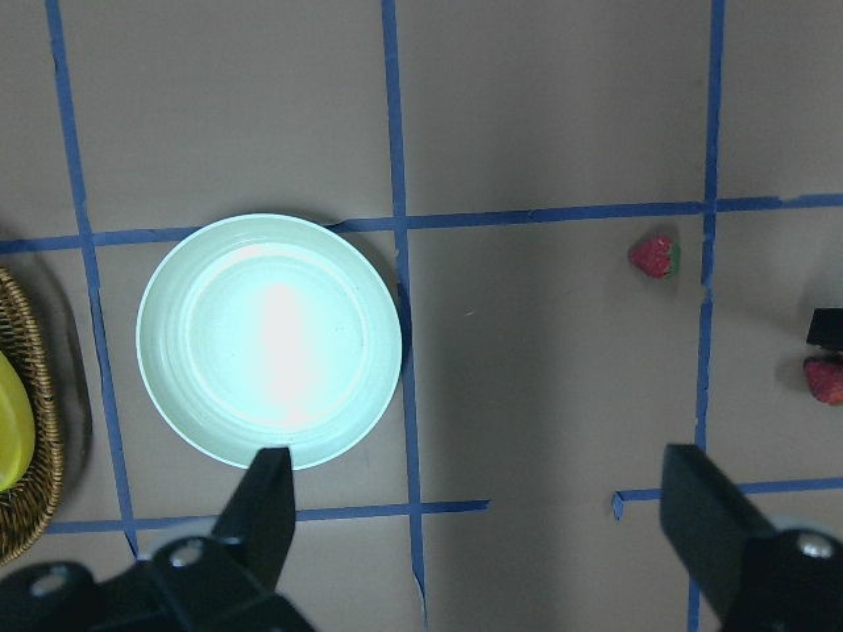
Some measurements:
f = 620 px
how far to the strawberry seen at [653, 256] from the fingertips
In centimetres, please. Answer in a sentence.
It measures 34.1 cm.

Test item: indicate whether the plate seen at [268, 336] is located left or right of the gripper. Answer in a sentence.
The answer is left.

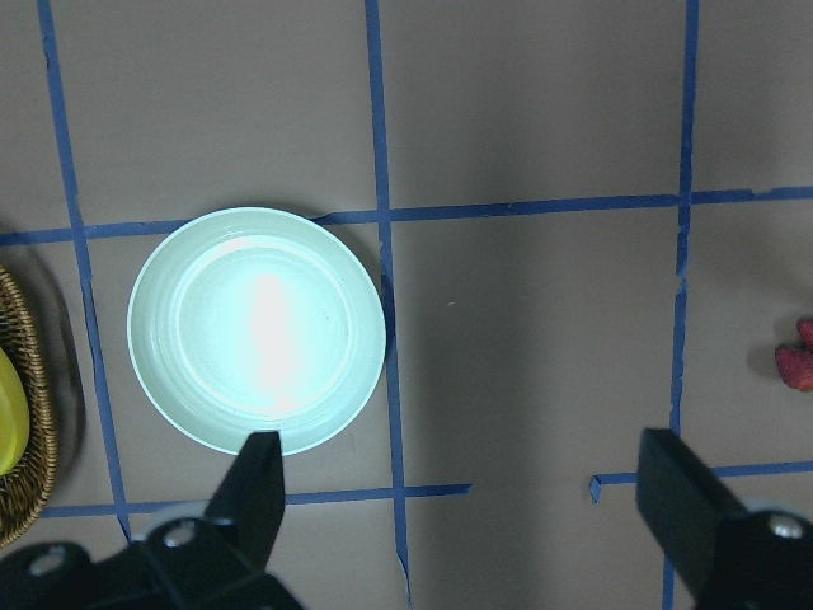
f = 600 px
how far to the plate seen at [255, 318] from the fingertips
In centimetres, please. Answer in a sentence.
It measures 34.5 cm.

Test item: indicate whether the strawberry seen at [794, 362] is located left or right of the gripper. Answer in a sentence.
The answer is right.

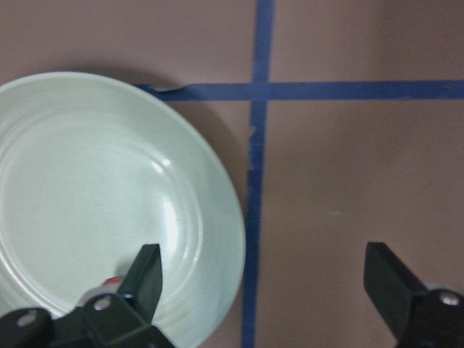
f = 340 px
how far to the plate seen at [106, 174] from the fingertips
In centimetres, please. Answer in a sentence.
It measures 11.4 cm.

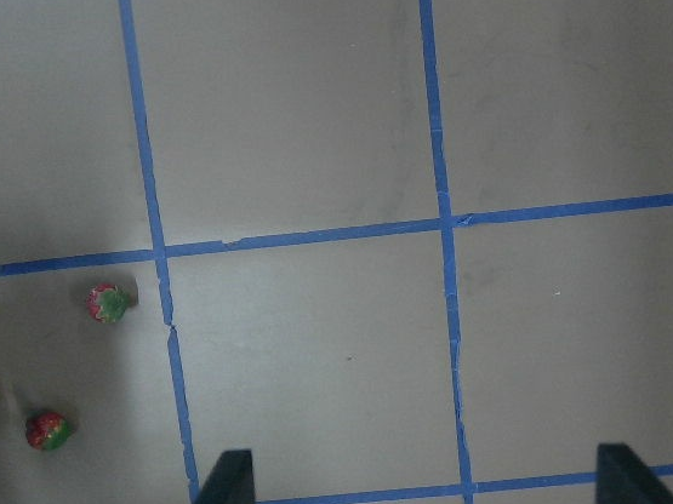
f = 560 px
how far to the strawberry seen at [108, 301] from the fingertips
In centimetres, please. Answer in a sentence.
It measures 37.9 cm.

